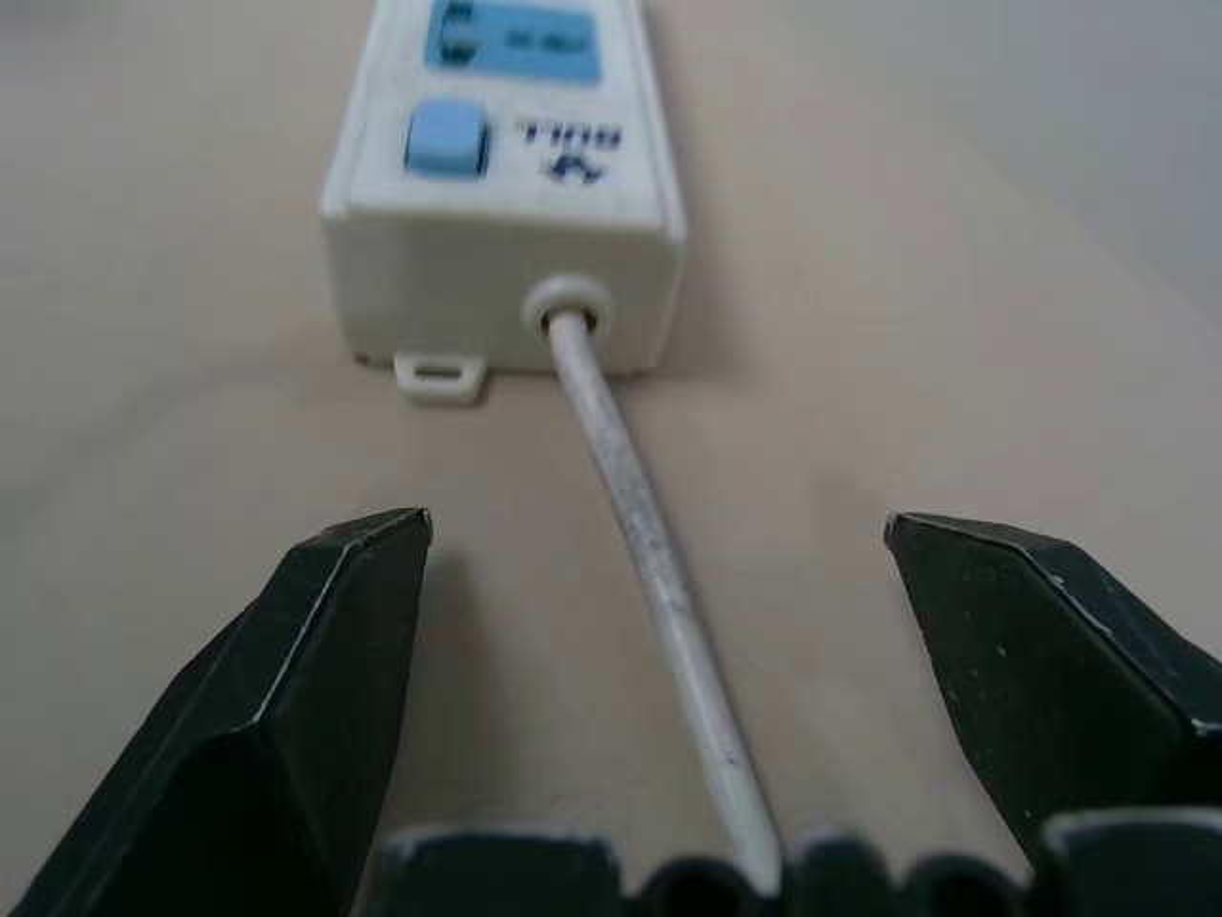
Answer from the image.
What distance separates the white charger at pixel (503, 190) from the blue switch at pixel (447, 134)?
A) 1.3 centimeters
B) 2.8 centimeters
A) 1.3 centimeters

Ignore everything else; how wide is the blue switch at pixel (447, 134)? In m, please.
0.012 meters.

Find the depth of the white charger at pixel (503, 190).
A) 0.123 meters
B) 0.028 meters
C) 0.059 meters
A) 0.123 meters

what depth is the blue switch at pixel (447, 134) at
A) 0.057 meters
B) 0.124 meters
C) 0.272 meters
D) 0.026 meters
B) 0.124 meters

